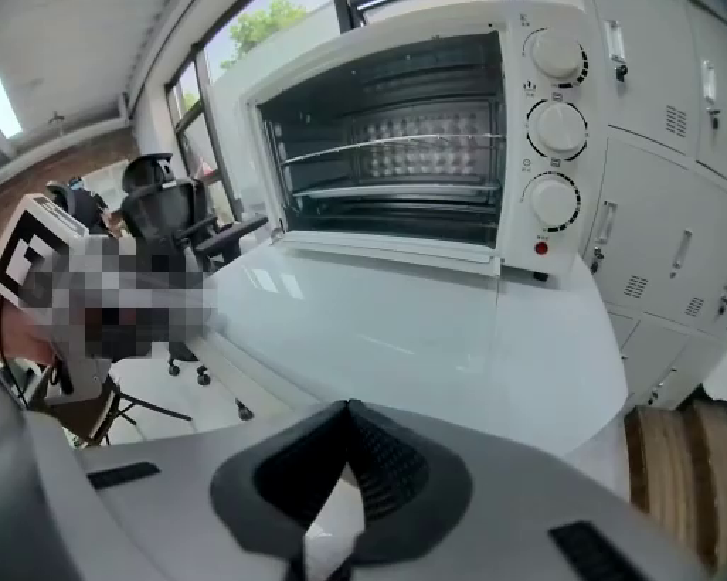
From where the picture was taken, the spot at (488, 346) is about 15.9 cm away.
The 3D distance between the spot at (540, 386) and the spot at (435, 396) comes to 7.8 cm.
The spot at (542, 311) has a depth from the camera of 17.6 cm.
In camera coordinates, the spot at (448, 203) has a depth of 25.4 cm.
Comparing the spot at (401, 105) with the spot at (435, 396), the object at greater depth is the spot at (401, 105).
